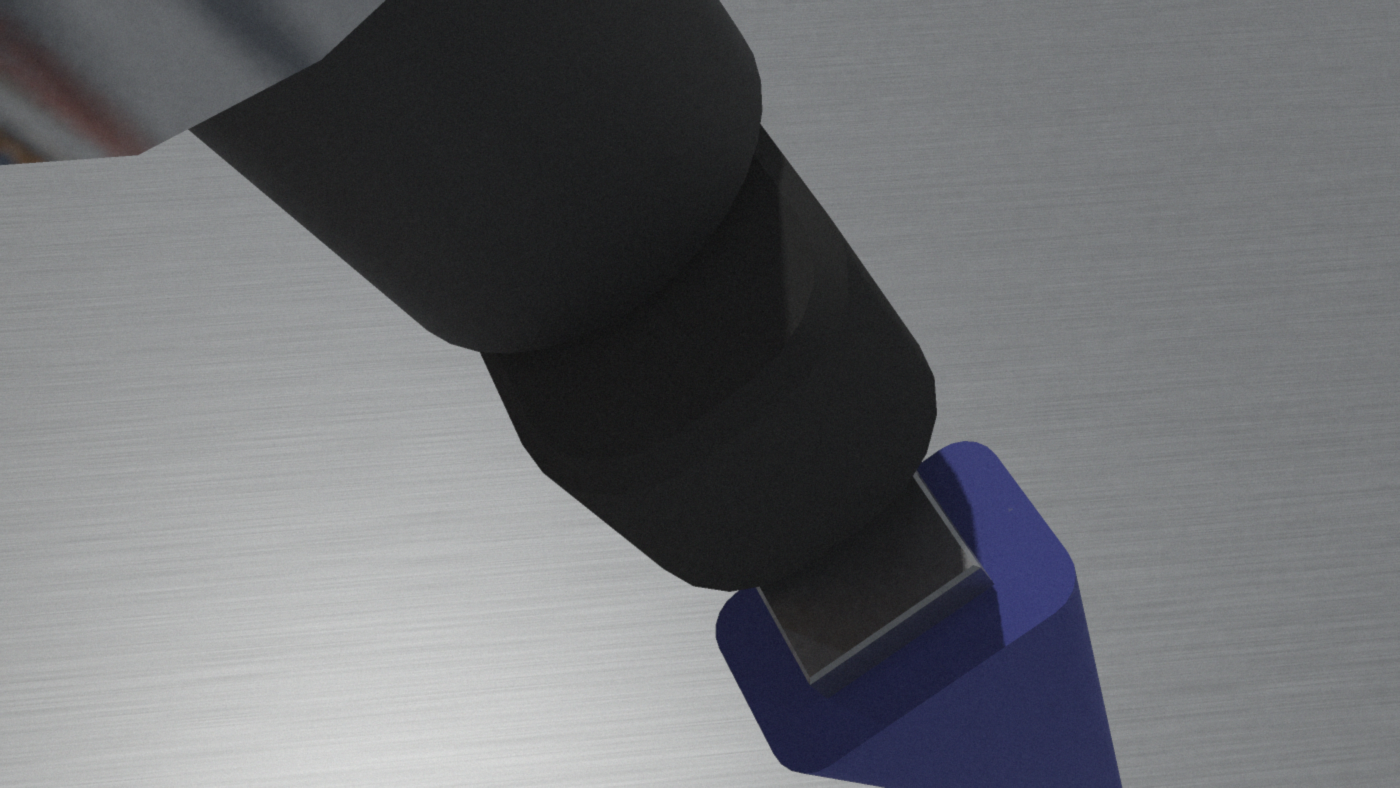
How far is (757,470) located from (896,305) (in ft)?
2.350

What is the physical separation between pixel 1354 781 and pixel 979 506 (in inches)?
18.99

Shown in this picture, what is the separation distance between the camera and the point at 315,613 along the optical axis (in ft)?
2.195

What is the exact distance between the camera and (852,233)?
0.928 m

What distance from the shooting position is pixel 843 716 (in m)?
0.170

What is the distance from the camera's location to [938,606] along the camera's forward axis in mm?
167

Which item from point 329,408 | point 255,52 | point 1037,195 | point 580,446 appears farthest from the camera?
point 1037,195

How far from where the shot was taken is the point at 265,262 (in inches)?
35.99

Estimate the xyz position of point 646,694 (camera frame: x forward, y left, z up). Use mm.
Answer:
(626, 22, -124)

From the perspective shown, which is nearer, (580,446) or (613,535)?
(580,446)

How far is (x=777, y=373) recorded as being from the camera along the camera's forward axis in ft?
0.490

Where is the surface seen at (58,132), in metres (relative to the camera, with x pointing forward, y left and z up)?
(0.113, 0.047, 0.019)

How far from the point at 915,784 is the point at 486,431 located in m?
0.598

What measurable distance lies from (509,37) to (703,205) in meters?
0.032

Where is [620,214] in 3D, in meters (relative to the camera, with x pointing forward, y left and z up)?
(0.147, 0.008, 0.017)

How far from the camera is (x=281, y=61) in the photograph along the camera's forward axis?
10.7 cm

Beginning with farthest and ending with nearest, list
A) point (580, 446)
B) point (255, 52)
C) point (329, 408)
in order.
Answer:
point (329, 408), point (580, 446), point (255, 52)

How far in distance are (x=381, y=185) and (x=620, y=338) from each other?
33mm

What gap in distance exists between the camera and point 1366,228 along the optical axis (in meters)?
0.920

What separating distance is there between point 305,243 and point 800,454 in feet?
2.693

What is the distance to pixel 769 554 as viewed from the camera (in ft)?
0.549
